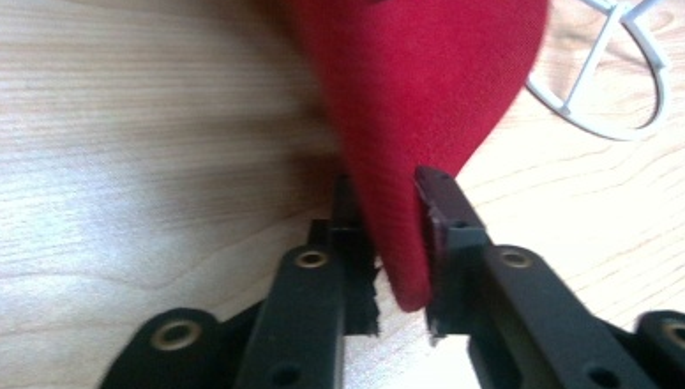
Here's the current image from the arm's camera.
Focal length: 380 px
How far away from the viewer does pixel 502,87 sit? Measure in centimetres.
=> 17.4
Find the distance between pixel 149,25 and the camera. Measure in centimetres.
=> 13.9
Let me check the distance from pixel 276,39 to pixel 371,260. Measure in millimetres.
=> 110
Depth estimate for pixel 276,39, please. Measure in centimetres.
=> 15.5
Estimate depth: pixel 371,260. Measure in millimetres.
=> 84
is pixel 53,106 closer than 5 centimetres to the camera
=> Nope.
